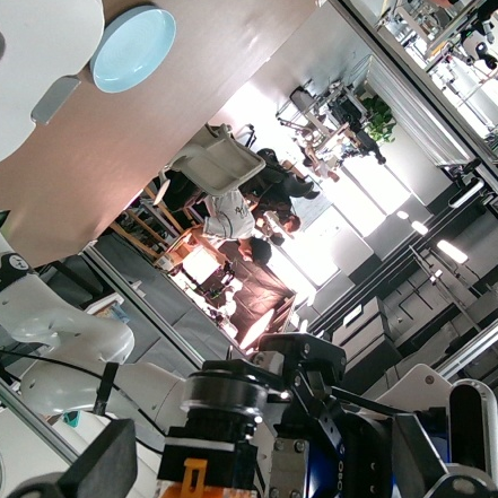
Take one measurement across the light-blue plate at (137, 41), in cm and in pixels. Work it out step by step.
Physical span ≈ 17.4 cm
Edges: (96, 83), (168, 11)
Span in the image = √((168 - 96)² + (83 - 11)²) = 102 px
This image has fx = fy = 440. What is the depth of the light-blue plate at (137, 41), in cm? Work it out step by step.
Depth = focal length × physical span / span in the image = 440 × 17.4 / 102 = 75.1 cm
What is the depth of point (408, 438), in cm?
13.0
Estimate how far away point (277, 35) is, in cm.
126.5
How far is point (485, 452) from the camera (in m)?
0.240
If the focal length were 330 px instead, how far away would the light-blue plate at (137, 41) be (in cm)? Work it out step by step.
Depth = focal length × physical span / span in the image = 330 × 17.4 / 102 = 56.3 cm
